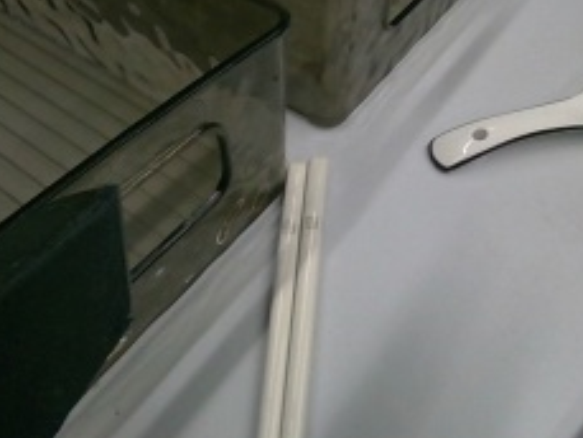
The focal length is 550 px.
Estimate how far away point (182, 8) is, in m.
0.188
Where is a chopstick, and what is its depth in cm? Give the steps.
Position in the image: (283, 413)
Edges: (271, 315), (315, 319)
Apparent size = √((315 − 271)² + (319 − 315)²) = 44 px
Real size ≈ 1.4 cm
Depth = focal length × real size / apparent size = 550 × 1.4 / 44 = 17.5 cm
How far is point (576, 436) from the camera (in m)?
0.162
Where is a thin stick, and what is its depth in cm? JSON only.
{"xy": [299, 169], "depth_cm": 22.2}
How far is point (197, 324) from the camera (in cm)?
18.1
